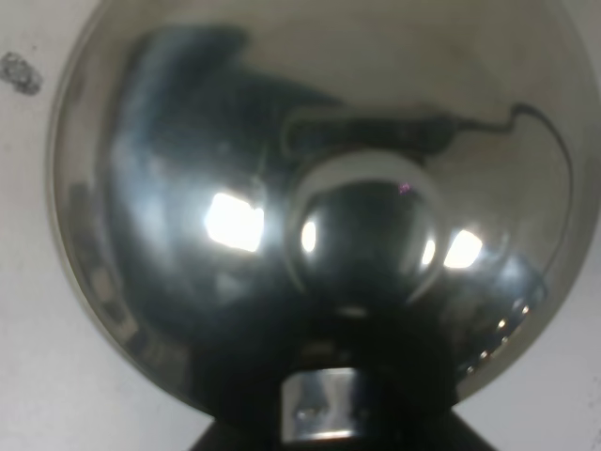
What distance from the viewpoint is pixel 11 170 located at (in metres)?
0.157

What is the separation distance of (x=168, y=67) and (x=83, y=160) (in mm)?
34

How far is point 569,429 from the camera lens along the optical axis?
0.177 metres

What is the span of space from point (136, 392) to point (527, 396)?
0.117 meters

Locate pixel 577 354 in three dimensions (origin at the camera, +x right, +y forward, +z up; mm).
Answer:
(83, 175, -39)

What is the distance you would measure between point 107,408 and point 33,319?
3.3 centimetres

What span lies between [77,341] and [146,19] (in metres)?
0.092

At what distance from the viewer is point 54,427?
0.167m

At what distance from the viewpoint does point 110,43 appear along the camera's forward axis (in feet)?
0.510

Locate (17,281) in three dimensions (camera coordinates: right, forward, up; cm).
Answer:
(-7.9, 16.1, -1.5)

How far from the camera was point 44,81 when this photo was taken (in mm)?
155

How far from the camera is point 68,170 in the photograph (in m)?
0.157

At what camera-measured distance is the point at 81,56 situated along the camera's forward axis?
0.155m

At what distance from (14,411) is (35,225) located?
0.178 feet

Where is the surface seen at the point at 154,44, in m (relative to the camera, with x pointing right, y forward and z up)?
(-0.040, 0.156, 0.049)

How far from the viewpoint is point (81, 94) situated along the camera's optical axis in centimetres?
15.6

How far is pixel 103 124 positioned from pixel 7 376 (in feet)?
0.253

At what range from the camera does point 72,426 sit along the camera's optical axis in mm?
168
